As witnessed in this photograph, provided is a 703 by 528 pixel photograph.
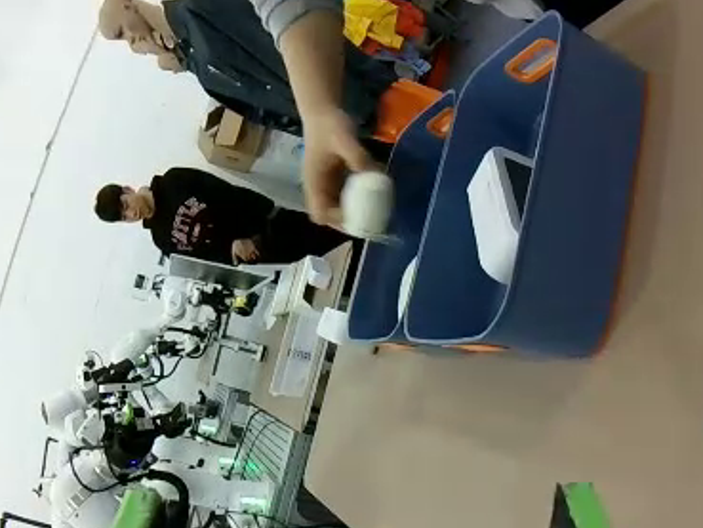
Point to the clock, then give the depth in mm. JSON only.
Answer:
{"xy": [498, 212], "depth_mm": 547}

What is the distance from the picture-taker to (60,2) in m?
4.04

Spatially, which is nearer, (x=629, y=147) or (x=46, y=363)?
(x=629, y=147)

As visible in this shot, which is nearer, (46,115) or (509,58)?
(509,58)

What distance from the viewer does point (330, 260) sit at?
233.2 cm

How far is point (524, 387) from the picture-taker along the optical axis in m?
0.59

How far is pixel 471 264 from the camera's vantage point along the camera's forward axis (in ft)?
2.19

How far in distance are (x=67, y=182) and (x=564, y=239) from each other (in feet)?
13.11

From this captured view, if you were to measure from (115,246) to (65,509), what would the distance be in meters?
3.14

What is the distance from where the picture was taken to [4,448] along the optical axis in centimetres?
363.6

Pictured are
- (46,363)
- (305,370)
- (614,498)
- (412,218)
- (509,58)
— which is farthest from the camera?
(46,363)

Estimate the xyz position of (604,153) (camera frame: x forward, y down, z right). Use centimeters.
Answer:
(50.3, -8.7, 19.4)

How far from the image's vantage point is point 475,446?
63.6cm

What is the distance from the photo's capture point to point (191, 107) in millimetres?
4305

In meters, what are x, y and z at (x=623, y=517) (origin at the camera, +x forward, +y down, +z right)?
(0.410, 0.165, 0.181)

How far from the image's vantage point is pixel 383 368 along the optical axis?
3.168ft

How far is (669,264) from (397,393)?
49.2 cm

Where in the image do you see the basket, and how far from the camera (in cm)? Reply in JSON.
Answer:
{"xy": [545, 252], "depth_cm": 47.5}

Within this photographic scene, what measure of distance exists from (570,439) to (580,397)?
0.03m
